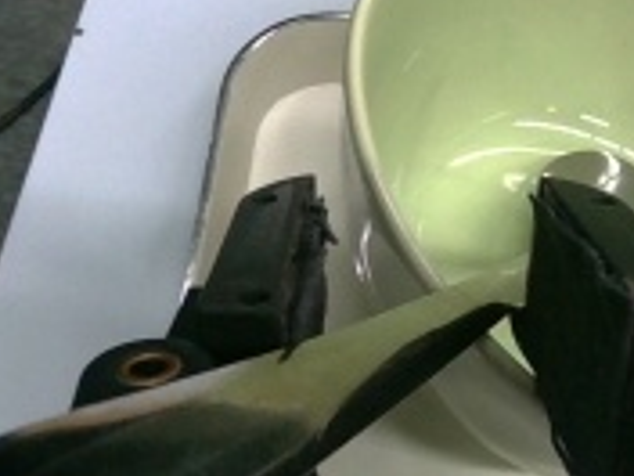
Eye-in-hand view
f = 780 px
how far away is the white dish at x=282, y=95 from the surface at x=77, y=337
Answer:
~76 millimeters
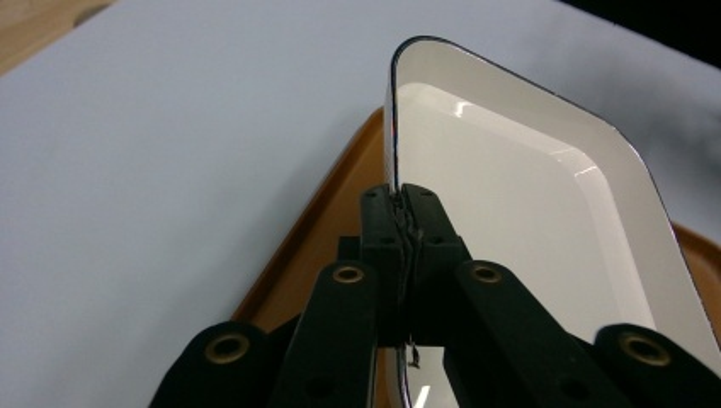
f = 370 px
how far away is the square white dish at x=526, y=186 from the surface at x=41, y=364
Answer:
~253 millimeters
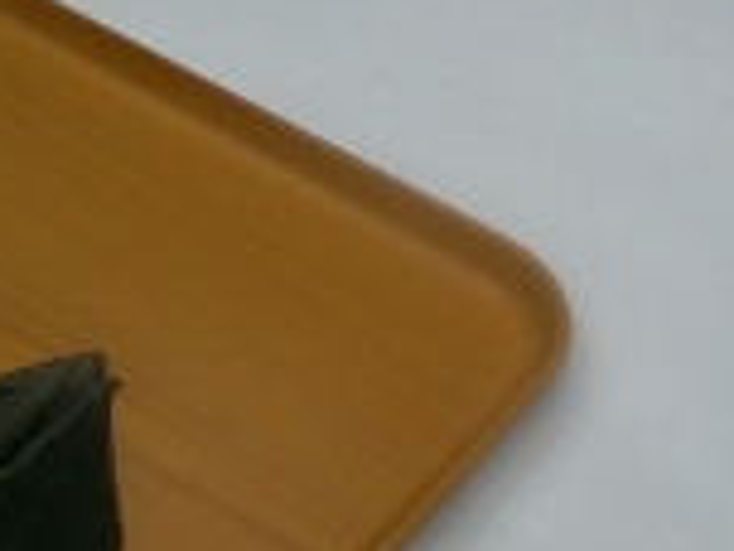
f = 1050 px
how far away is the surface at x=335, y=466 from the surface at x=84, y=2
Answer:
~218 millimeters
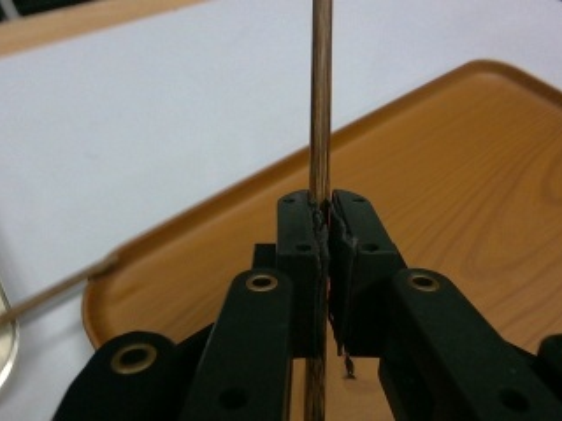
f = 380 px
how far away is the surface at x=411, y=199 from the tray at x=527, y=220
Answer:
~74 millimeters
